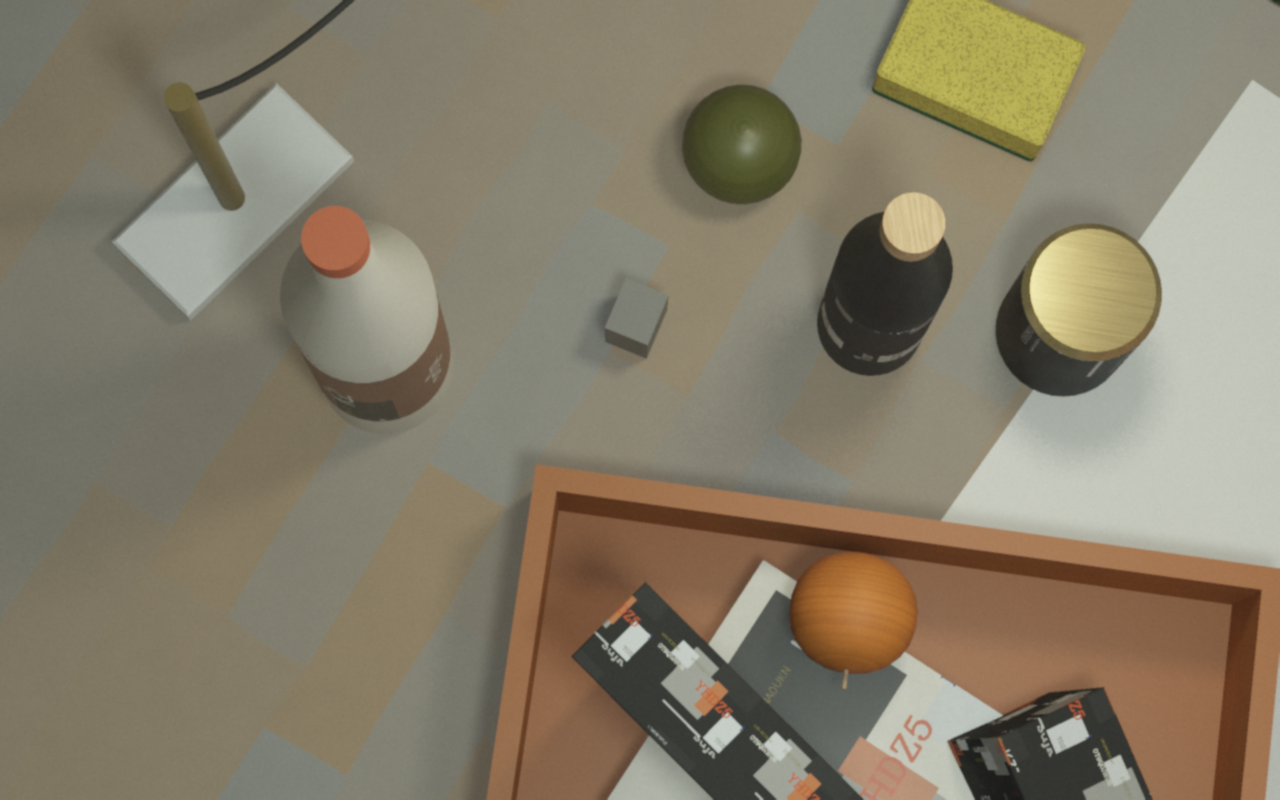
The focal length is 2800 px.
The camera sees the sponge @ (980,71) at a depth of 1.56 m.
Measured from the camera, the closer of point (602,643) and point (917,590) is point (602,643).
The distance of the bottle @ (886,287) from the sponge @ (980,71) is about 0.21 m.
The camera's distance to the can @ (1078,309) comes out to 1.46 m.
